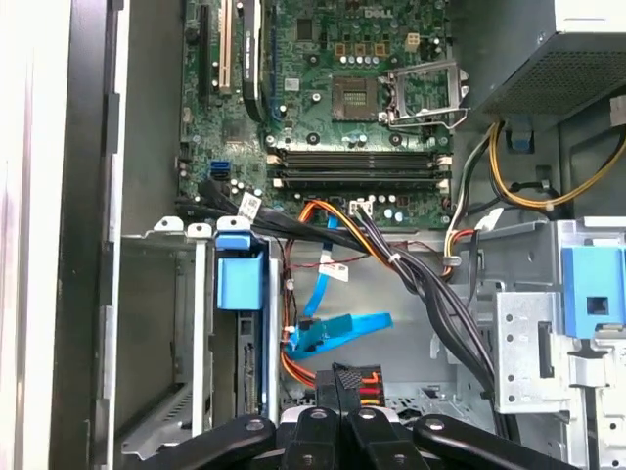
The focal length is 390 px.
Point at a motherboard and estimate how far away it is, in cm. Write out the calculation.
Pixel: (316, 98)
Endpoints: (182, 115), (463, 115)
Apparent size = 463 − 182 = 281 px
Actual size ≈ 24.8 cm
Distance from the camera = focal length × actual size ÷ apparent size = 390 × 24.8 ÷ 281 = 34.4 cm
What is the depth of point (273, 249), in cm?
22.5
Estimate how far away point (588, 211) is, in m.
0.323
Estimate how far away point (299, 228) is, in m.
0.281
